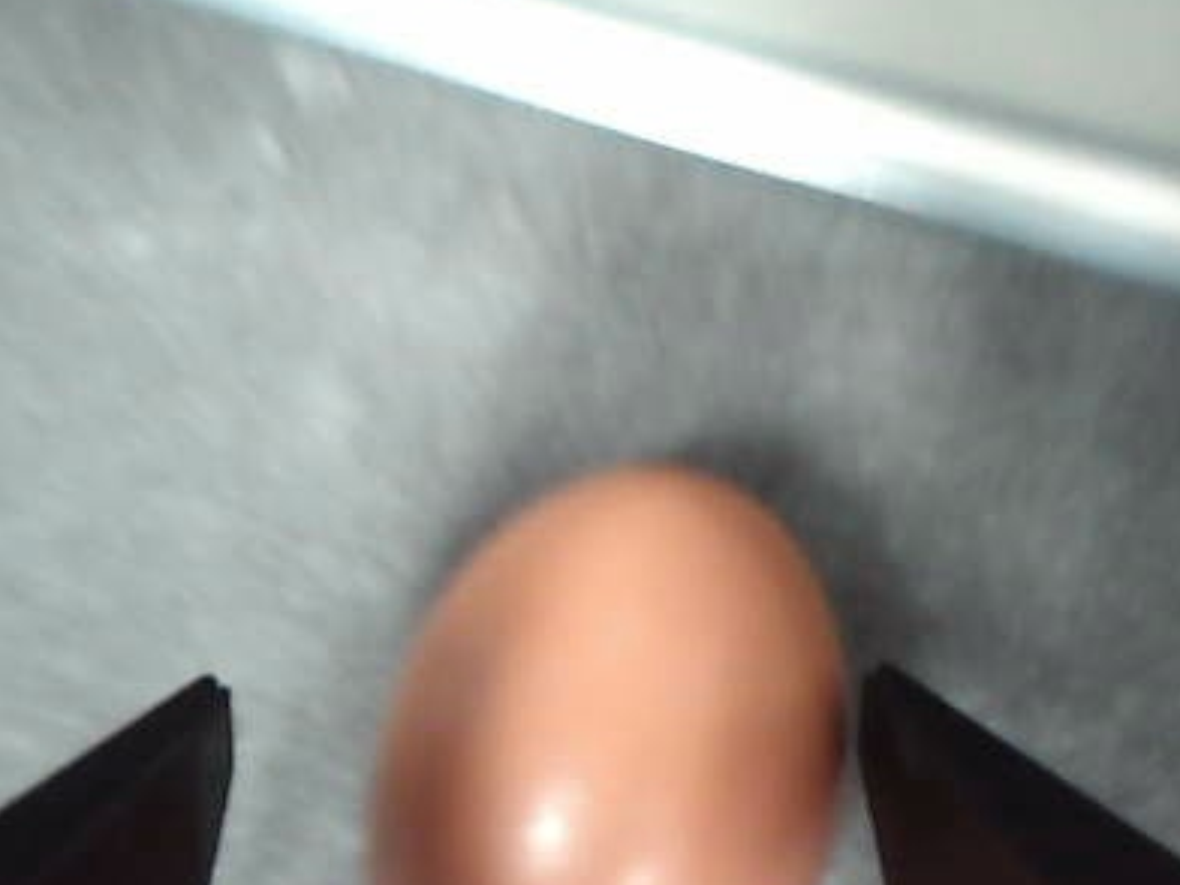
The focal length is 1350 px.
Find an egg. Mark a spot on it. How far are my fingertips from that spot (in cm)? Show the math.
Where the fingertips would meet: at (555, 716), depth ≈ 12.3 cm
Egg: at (618, 739), depth ≈ 11.4 cm
Forward = object depth - fingertip depth = 11.4 - 12.3 = -0.9 cm
Right of the fingertips ≈ 0.5 cm
Down from the fingertips ≈ 0.0 cm
Distance = √(forward² + right² + down²) = √((-0.9)² + 0.5² + 0.0²) = 1.0 cm
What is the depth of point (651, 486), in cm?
13.0
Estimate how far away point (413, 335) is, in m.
0.164
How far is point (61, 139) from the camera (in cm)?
17.7
